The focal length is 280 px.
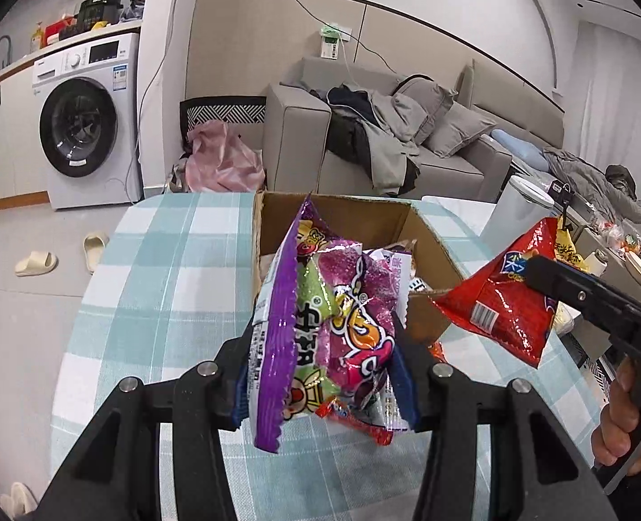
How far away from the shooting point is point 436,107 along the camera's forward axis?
1416mm

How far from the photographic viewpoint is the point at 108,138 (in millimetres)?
1056

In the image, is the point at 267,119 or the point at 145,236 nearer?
the point at 145,236

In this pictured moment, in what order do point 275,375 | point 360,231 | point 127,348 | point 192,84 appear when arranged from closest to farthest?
point 275,375
point 127,348
point 360,231
point 192,84

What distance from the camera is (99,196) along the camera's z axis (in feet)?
4.167

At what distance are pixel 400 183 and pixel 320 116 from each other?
0.511m

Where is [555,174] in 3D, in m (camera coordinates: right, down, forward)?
(2.300, -0.799, 1.868)

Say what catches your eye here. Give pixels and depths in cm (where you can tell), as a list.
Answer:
- sofa (447,176): 148.5 cm
- purple snack bag (333,323): 9.8 cm
- washing machine (86,125)
- red bag (499,305)
- open cardboard box (284,215): 39.5 cm
- teal checked cloth (162,287): 36.7 cm

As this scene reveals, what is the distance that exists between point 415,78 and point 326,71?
629mm

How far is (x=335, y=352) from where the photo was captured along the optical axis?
0.093m

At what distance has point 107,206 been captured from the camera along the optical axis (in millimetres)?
1352

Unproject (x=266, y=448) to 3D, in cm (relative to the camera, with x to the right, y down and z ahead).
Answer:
(-1.6, 5.7, 6.8)

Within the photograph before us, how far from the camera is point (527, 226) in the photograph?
1.990 feet

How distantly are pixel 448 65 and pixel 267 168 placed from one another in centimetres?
178.6

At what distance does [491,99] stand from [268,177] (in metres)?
2.131

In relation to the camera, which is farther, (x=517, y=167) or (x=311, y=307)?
(x=517, y=167)

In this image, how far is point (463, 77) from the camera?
1796 millimetres

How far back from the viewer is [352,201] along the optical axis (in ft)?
1.296
